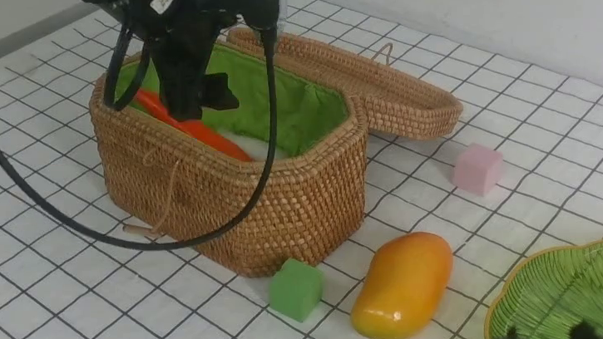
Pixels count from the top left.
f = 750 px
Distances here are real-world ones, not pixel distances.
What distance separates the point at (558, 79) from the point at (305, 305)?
50.1cm.
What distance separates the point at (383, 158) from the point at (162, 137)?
27.4cm.
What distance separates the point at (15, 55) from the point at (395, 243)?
67.3cm.
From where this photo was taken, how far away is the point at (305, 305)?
64.2cm.
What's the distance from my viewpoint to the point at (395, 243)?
65.9cm.
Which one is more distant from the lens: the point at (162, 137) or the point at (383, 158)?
The point at (383, 158).
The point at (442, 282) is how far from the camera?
64.2cm.
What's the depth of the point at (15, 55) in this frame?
106.2cm.
